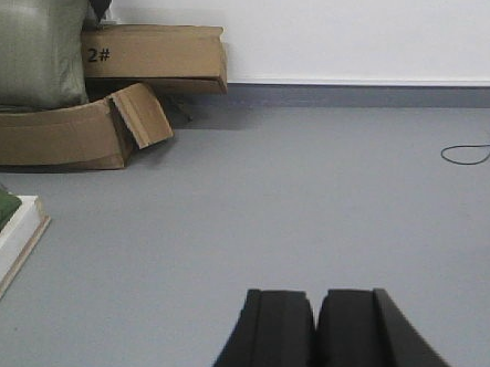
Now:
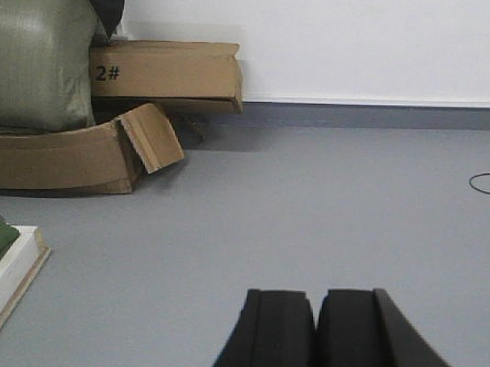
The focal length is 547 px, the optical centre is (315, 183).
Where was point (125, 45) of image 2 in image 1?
[114, 29]
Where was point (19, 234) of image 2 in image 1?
[21, 203]
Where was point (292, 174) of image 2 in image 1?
[276, 149]
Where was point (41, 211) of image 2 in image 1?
[39, 185]
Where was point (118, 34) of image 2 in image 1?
[107, 19]
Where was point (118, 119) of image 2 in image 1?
[111, 97]
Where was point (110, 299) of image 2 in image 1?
[108, 259]
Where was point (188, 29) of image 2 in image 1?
[174, 13]
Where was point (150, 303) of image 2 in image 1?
[147, 262]
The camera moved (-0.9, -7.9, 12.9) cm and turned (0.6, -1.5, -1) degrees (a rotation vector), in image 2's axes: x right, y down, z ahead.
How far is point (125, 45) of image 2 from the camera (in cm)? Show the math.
Match in image 1: (114, 29)
Lens distortion: small
Without the rotation = (114, 29) rotated by (-0.6, 1.5, 1) degrees = (133, 33)
Disparity in y = 33 − 45 = -12 px
Pixels from centre = 33 − 183 = -150 px
Depth = (focal length × move down − pixels from centre × move ahead) ÷ disparity = (547 × (-7.9) − (-150) × 12.9) ÷ (-12) = (-4321.3 − (-1935)) ÷ (-12) = -2386.3 ÷ (-12) = 198.9 cm
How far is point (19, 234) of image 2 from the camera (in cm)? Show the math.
Match in image 1: (21, 203)
Lens distortion: small
Without the rotation = (21, 203) rotated by (-0.6, 1.5, 1) degrees = (39, 203)
Disparity in y = 203 − 234 = -31 px
Pixels from centre = 203 − 183 = 20 px
Depth = (focal length × move down − pixels from centre × move ahead) ÷ disparity = (547 × (-7.9) − 20 × 12.9) ÷ (-31) = (-4321.3 − 258) ÷ (-31) = -4579.3 ÷ (-31) = 147.7 cm
